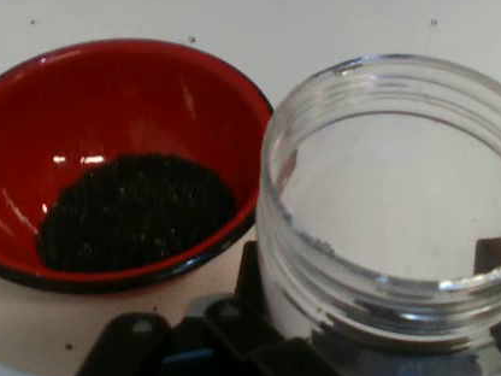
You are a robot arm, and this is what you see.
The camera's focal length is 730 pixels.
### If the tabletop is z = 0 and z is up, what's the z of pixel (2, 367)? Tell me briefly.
Pixel (2, 367) is 0.0 cm above the tabletop.

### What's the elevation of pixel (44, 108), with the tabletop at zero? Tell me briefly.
Relative to the tabletop, the height of pixel (44, 108) is 4.1 cm.

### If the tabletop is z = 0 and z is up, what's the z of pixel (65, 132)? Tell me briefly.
Pixel (65, 132) is 2.6 cm above the tabletop.

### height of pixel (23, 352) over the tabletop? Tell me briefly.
Relative to the tabletop, the height of pixel (23, 352) is 0.0 cm.

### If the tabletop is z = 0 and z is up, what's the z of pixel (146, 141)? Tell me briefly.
Measured up from the tabletop, pixel (146, 141) is at 1.7 cm.

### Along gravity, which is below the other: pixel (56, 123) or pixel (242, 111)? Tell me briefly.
Of pixel (56, 123) and pixel (242, 111), pixel (56, 123) is lower.

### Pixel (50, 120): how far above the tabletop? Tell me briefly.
Measured up from the tabletop, pixel (50, 120) is at 3.4 cm.

